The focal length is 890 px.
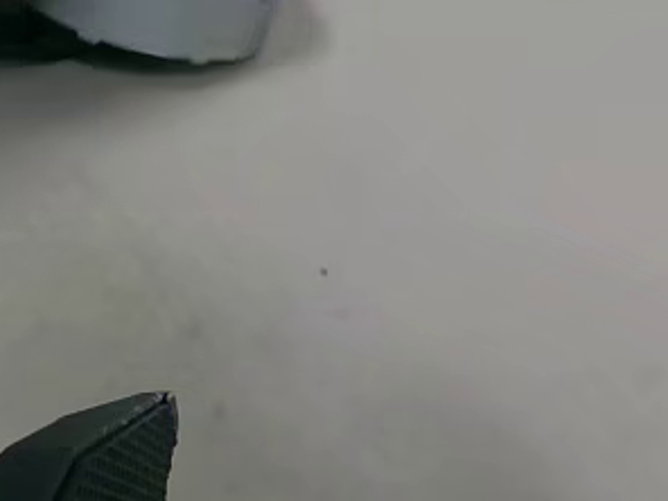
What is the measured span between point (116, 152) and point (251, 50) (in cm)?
6.1

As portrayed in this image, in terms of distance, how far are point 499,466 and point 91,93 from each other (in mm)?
168

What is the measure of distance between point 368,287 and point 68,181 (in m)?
0.087

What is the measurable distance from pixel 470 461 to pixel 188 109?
144mm

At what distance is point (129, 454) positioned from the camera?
0.088 meters

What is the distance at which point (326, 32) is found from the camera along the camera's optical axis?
302 millimetres

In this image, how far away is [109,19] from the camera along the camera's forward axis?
262 mm

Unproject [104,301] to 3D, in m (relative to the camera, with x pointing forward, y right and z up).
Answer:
(0.206, -0.052, -0.012)

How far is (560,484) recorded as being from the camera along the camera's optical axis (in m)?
0.166

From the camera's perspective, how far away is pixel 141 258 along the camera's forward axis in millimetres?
217

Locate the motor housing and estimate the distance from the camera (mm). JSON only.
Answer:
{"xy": [174, 21], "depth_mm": 264}

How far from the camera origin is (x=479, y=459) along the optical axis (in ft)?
0.557

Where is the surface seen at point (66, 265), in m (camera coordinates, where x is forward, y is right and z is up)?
(0.215, -0.063, -0.004)

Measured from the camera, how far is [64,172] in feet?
0.790

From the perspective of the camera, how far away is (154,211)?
0.231 metres
